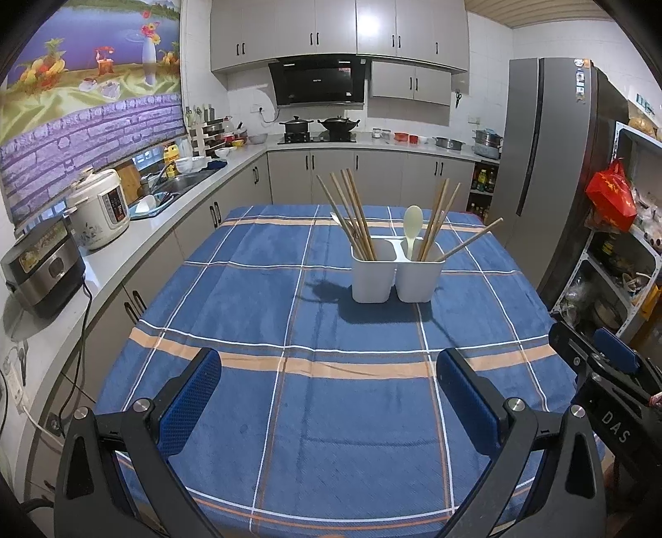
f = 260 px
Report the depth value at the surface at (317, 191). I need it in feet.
7.5 feet
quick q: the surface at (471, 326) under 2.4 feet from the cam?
Yes
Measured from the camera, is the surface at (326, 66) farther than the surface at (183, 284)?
Yes
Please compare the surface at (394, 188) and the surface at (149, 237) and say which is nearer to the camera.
The surface at (149, 237)
